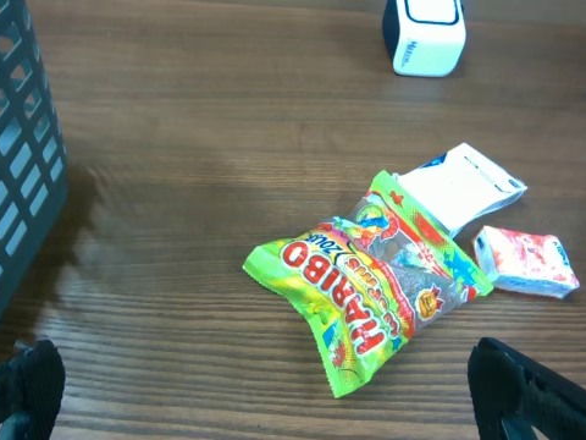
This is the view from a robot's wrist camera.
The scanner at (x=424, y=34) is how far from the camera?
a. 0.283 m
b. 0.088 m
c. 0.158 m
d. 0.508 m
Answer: d
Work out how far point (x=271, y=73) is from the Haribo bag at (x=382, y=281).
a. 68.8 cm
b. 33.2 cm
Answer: b
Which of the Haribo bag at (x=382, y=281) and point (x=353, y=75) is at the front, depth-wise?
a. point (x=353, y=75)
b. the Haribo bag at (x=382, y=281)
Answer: b
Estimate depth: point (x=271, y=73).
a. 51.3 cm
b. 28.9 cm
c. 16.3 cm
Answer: a
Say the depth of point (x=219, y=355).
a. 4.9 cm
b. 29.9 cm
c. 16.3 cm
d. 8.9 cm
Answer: b
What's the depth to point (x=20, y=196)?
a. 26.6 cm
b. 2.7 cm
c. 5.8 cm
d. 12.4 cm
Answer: a
